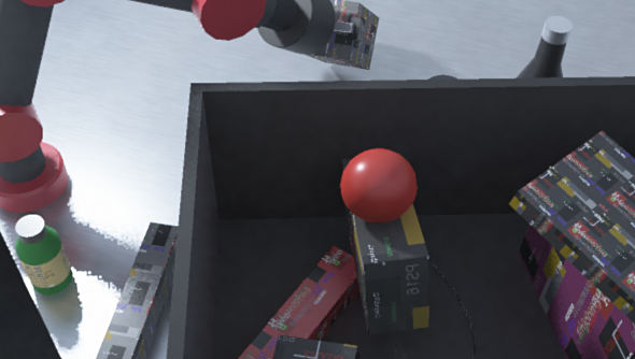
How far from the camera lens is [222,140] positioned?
88.2cm

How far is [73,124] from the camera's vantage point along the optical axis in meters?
1.098

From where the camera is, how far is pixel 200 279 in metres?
0.766

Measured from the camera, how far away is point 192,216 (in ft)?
2.353

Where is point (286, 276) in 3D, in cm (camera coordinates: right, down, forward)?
(-3.6, 11.5, 93.6)

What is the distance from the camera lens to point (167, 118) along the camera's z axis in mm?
1109

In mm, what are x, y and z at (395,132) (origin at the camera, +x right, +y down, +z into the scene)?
(87, -52, 884)

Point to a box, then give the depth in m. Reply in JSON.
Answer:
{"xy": [295, 321], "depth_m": 0.848}

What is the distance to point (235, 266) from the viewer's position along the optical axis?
94.4 centimetres

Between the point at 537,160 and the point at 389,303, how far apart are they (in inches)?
10.85

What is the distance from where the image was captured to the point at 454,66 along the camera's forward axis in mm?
1192

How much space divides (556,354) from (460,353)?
0.108 meters

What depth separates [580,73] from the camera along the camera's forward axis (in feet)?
3.892

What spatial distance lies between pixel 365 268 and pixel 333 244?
21.2 cm
